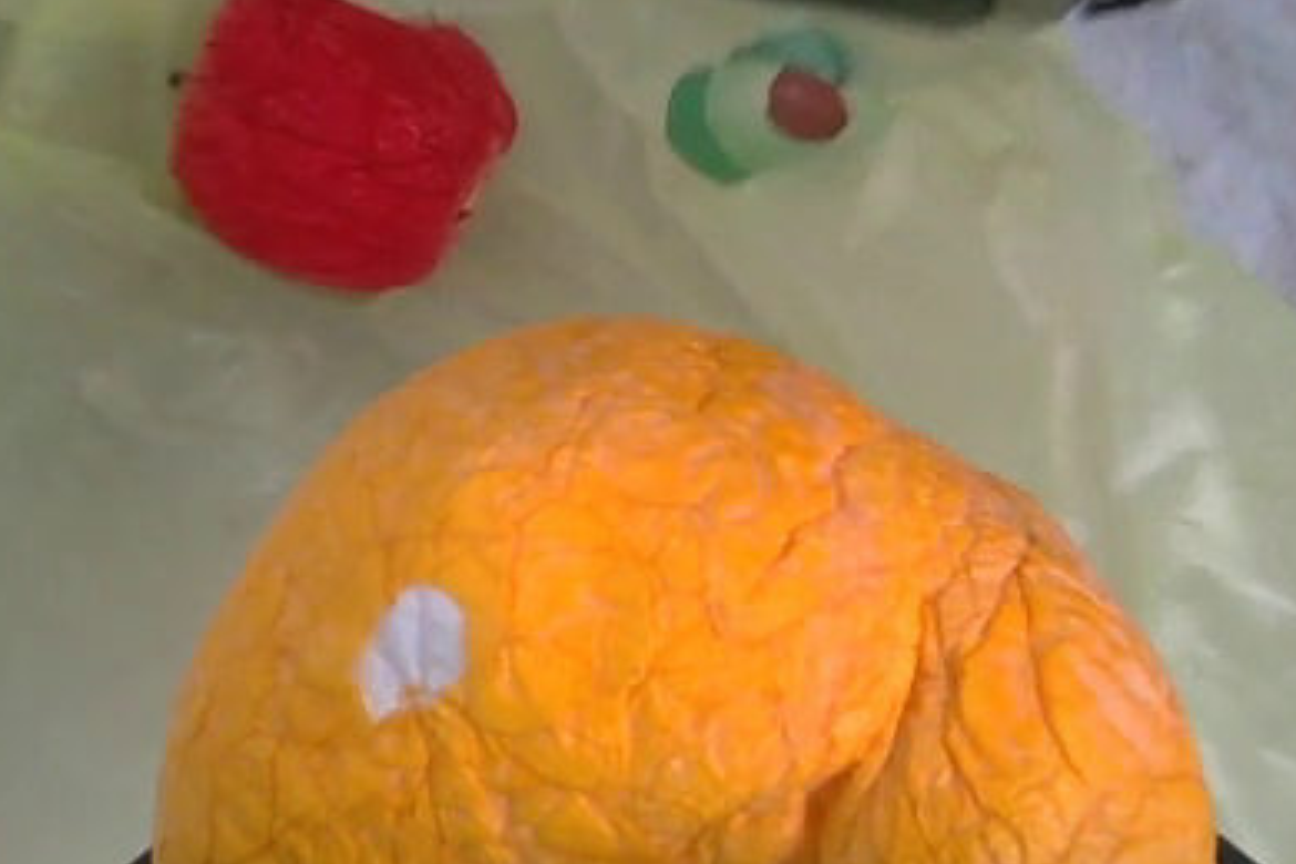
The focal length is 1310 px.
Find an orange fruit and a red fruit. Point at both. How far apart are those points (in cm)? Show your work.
Orange fruit: at (679, 762), depth ≈ 6.7 cm
Red fruit: at (340, 127), depth ≈ 25.1 cm
Difference in the image plane ≈ 9.5 cm
Depth difference = 25.1 - 6.7 = 18.4 cm
Distance = sqrt(difference in the image plane^2 + depth difference^2) = sqrt(9.5^2 + 18.4^2) = 20.7 cm
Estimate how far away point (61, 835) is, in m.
0.233
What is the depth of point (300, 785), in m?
0.066
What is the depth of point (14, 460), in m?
0.254
